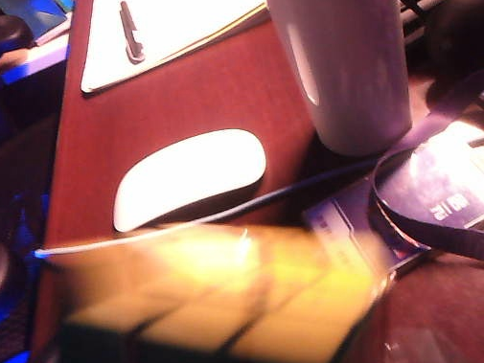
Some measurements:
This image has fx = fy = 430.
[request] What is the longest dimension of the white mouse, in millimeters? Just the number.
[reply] 114
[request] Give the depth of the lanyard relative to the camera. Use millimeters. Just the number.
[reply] 243
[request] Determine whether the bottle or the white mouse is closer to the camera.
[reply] bottle
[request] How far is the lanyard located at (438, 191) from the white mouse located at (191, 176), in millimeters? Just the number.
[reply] 162
